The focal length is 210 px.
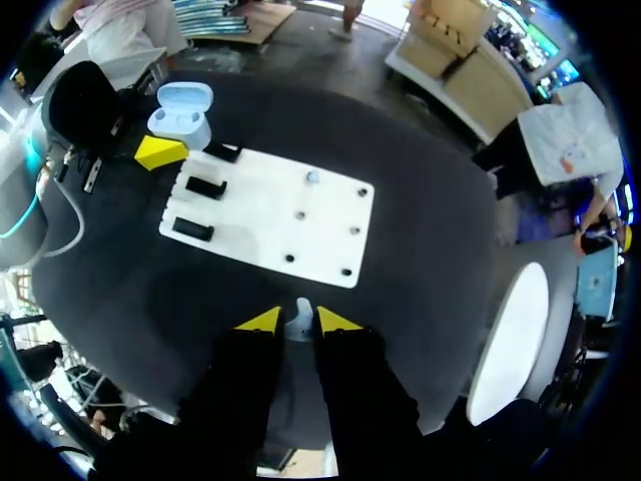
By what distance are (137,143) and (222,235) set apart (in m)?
0.256

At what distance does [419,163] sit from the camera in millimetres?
346

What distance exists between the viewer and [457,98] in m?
1.006

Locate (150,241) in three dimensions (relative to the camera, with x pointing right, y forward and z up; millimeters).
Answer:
(-236, 255, -11)

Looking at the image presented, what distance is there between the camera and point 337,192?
0.995 feet

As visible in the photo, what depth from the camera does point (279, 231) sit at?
284 mm

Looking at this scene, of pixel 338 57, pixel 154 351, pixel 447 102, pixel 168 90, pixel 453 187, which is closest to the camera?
pixel 168 90

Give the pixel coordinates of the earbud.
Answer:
(301, 323)

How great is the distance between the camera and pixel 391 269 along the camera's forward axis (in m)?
0.308

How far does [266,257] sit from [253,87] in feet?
1.014

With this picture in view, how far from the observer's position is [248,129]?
0.304 meters

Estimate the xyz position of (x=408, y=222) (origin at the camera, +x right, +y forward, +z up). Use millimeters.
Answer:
(165, 324, 18)

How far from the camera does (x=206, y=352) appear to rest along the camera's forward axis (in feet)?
0.811

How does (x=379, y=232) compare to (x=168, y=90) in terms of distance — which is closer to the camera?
(x=168, y=90)

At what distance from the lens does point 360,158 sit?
1.070 ft

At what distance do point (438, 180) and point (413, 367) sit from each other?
353 mm

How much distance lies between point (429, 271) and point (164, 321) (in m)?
0.432

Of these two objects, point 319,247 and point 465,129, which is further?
point 465,129
